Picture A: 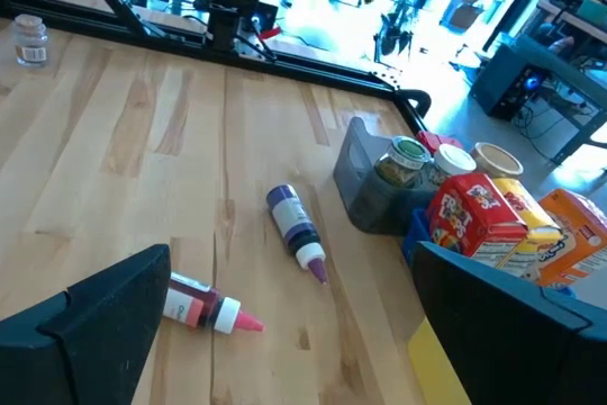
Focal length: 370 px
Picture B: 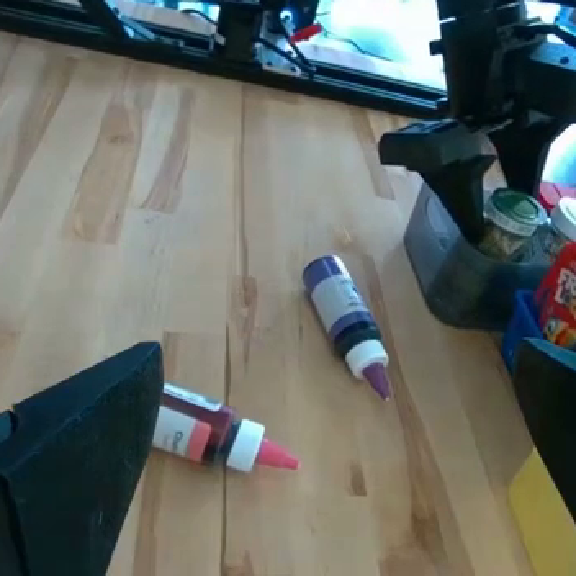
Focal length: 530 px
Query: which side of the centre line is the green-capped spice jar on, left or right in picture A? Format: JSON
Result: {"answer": "right"}
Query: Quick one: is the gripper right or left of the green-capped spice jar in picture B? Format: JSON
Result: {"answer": "left"}
